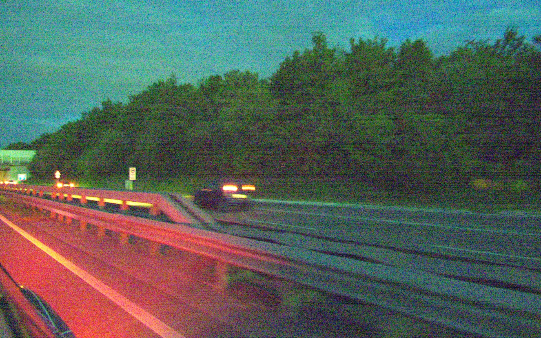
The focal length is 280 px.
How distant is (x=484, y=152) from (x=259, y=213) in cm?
1549

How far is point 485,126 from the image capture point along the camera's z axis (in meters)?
19.3

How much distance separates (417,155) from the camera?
58.3 feet

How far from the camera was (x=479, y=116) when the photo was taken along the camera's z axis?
19.8m

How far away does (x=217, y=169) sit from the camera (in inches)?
1247

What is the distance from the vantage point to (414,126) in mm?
19462

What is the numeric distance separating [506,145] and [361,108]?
1048cm

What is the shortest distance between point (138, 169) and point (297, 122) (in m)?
29.8

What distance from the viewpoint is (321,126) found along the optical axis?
21.3 m

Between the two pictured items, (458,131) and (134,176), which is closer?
(458,131)

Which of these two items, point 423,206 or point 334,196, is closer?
point 423,206

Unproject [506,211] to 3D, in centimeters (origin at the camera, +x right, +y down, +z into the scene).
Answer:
(1131, 198, 1322)

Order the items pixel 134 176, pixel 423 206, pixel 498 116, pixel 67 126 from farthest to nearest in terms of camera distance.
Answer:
pixel 67 126
pixel 134 176
pixel 498 116
pixel 423 206

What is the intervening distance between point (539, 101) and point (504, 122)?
7.02ft

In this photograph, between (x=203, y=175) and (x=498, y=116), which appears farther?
(x=203, y=175)

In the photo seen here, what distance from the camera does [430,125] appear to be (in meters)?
19.4

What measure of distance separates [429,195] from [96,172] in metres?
53.9

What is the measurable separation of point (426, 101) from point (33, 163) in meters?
91.3

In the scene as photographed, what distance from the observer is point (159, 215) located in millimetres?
11576

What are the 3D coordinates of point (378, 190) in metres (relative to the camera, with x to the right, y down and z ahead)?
(7.88, 1.54, 19.75)

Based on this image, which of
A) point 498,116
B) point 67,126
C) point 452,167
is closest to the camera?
point 452,167

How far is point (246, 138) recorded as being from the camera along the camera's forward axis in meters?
27.4

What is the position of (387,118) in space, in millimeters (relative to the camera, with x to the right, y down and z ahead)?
(8884, -3524, 20661)
